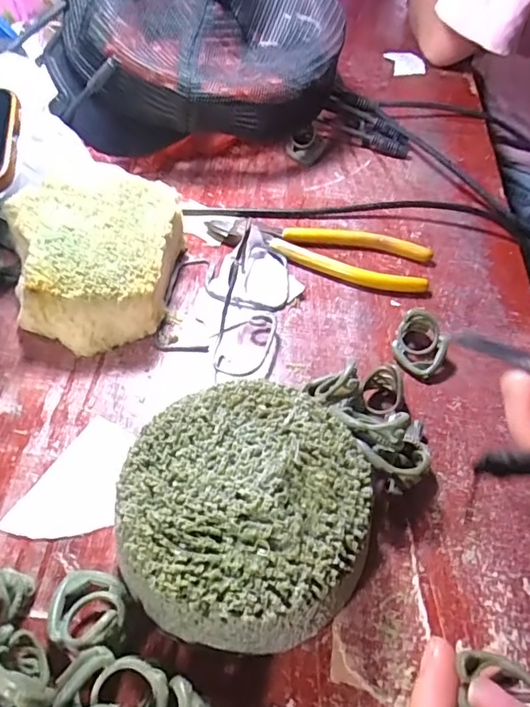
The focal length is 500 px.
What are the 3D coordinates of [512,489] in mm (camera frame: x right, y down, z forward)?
(124, 68, 245)

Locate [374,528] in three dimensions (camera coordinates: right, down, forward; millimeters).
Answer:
(51, 82, 231)

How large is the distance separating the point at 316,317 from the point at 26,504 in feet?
0.617

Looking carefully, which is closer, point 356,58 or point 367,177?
point 367,177

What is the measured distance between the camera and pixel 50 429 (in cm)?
25.9

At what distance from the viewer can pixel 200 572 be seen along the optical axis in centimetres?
17.7

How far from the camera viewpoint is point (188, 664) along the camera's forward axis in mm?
196

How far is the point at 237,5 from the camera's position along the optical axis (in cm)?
37.4

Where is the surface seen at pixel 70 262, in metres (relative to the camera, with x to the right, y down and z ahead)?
(-0.105, -0.050, 0.275)

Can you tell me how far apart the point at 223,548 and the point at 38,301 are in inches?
6.77

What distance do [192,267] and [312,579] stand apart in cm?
22.1

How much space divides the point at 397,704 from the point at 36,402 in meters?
0.219

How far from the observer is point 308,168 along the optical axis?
0.414 metres

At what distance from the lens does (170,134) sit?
0.375 meters

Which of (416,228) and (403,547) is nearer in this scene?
(403,547)

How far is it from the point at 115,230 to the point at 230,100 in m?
0.139

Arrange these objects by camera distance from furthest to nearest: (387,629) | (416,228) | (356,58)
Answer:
(356,58) > (416,228) > (387,629)

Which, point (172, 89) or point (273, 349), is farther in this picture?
point (172, 89)

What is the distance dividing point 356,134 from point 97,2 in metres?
0.220

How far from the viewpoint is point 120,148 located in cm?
38.9

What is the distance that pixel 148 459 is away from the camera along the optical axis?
204 mm

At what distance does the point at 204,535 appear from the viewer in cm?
18.6

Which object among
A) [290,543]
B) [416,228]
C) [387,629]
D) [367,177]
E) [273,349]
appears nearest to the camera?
[290,543]
